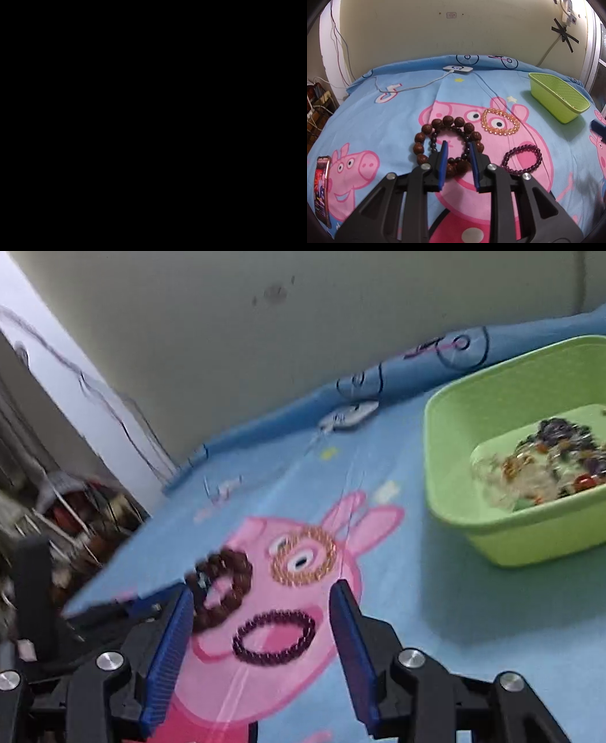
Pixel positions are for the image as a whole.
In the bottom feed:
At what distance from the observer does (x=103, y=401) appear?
770 millimetres

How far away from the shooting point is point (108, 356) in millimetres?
705

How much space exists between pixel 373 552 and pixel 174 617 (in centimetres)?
17.2

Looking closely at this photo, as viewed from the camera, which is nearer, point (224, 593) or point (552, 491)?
point (552, 491)

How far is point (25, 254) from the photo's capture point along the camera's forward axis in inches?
21.24

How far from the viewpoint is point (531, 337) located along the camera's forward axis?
287 mm

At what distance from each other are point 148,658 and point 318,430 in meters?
0.458

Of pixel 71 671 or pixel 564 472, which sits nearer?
pixel 71 671

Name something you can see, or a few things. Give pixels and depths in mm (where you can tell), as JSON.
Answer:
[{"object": "purple bracelet", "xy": [270, 659]}, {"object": "green basket", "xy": [546, 527], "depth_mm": 124}]

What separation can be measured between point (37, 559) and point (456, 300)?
1.532 feet

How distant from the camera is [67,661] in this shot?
0.157 metres

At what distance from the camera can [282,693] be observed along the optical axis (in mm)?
185

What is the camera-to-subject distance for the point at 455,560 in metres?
0.194

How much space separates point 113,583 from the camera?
1.682 ft

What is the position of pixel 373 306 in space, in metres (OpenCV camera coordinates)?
(0.096, -0.240, 0.398)

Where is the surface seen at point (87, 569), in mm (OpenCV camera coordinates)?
(-533, 181, 749)

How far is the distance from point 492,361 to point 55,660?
0.468 m

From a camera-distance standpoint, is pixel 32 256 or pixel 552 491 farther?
pixel 32 256
